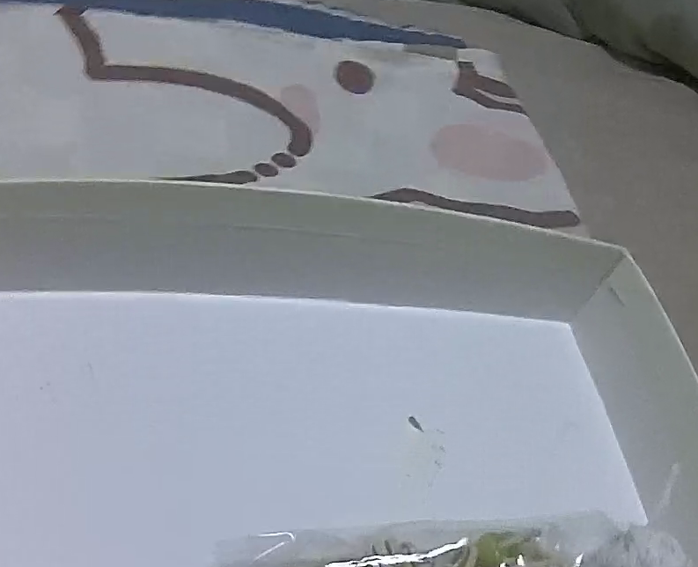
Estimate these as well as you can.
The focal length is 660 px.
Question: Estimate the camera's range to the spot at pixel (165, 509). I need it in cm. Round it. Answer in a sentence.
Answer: From the viewpoint of this photo, the spot at pixel (165, 509) is 19 centimetres away.

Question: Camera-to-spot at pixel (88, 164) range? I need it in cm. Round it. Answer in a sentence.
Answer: The spot at pixel (88, 164) lies at roughly 29 centimetres from the camera.

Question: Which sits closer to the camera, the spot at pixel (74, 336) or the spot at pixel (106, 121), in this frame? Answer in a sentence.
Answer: Measured from the camera, the closer of the spot at pixel (74, 336) and the spot at pixel (106, 121) is the spot at pixel (74, 336).

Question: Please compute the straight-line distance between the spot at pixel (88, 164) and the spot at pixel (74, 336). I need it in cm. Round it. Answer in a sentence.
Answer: In the real scene, the spot at pixel (88, 164) and the spot at pixel (74, 336) are separated by 11 centimetres, point to point.

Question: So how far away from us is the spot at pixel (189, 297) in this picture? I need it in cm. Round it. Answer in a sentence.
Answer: The distance from the camera to the spot at pixel (189, 297) is 25 centimetres.

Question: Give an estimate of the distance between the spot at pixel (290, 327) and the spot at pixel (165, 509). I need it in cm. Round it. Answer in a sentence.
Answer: As the crow flies, the spot at pixel (290, 327) to the spot at pixel (165, 509) is 9 centimetres.

